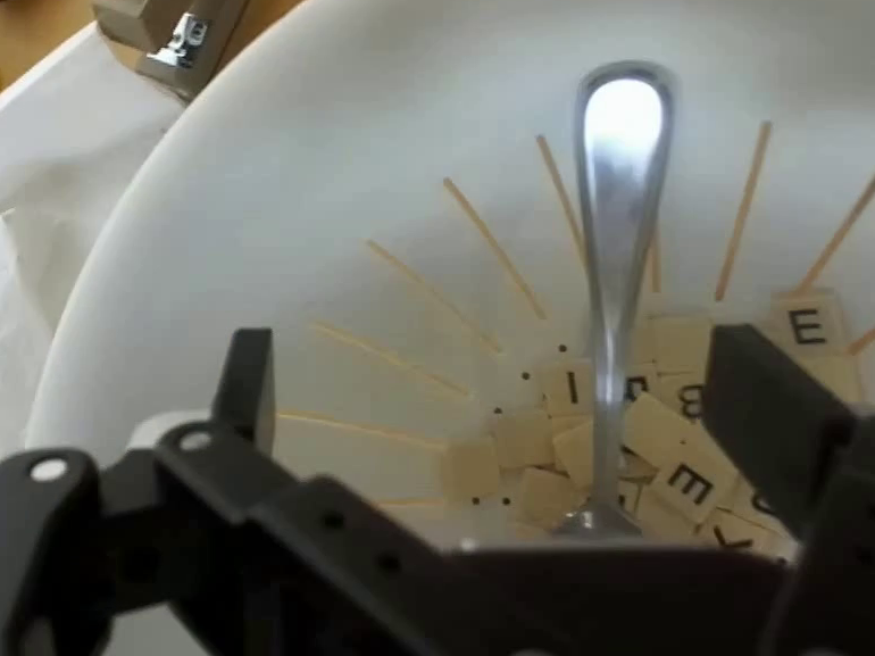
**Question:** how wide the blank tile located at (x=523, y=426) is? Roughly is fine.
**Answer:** 2 centimeters wide.

